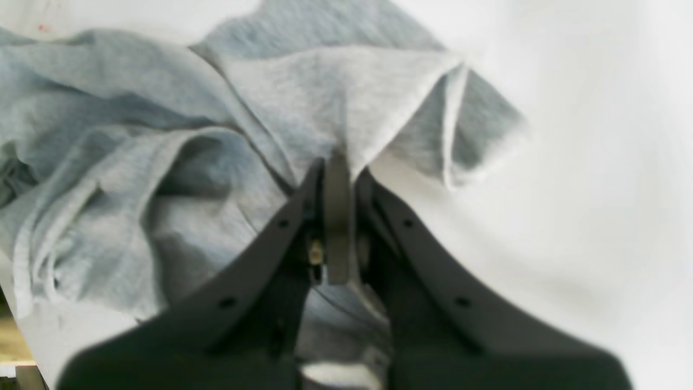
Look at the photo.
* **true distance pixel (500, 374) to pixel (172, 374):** 4.4 centimetres
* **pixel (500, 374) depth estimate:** 3.9 centimetres
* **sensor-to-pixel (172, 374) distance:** 4.0 centimetres
